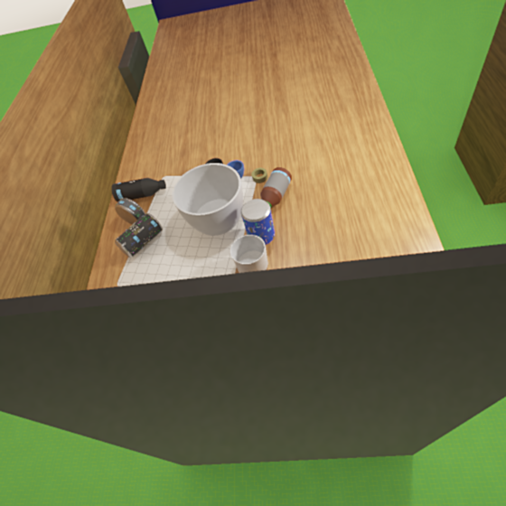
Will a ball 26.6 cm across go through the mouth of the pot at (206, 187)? nope
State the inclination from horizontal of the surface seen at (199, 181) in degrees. 83°
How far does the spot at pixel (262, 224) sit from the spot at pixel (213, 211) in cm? 12.5 cm
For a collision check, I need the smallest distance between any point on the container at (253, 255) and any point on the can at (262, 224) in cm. 1.3 cm
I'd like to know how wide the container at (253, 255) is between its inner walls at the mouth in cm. 8.3 cm
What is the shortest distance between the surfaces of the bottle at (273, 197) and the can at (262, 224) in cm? 3.4 cm
